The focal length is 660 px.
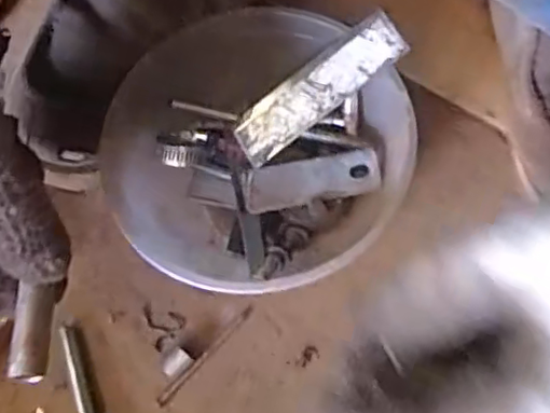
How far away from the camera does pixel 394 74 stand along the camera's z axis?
1.212 ft

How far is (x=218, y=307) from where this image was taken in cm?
40.2

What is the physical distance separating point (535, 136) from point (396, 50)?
9.9cm

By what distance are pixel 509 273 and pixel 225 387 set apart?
8.89 inches

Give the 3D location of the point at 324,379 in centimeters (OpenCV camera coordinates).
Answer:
(2.9, 10.1, 37.9)

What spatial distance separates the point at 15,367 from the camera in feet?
0.903

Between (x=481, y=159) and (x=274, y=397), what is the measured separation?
204 millimetres

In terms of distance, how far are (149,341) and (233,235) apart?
0.081m

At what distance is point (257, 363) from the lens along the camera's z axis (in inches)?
15.35

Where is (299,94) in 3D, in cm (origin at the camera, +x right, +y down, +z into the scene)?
(1.5, -6.5, 38.3)

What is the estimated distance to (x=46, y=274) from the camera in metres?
0.281

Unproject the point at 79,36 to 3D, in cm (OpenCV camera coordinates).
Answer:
(-11.9, -10.5, 42.2)

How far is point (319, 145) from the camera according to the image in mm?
393

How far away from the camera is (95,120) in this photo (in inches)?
16.29

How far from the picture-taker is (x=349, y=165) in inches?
15.24

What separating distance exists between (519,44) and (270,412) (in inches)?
10.59

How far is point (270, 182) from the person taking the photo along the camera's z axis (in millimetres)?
387
